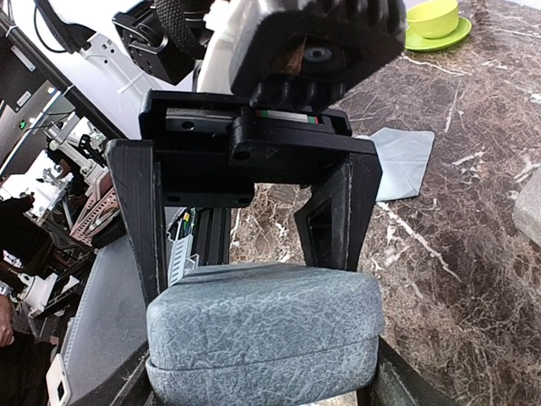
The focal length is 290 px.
Input: Which of these is closer to the viewer: the point at [431, 322] or the point at [77, 253]? Answer in JSON.
Output: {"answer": "point at [431, 322]"}
Input: Which of these is closer to the viewer: the point at [136, 128] or the point at [458, 214]? Answer in JSON.
Output: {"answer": "point at [458, 214]"}
Input: Which of these is closer to the viewer: the point at [202, 14] or the point at [161, 284]? Answer in JSON.
Output: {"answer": "point at [161, 284]"}
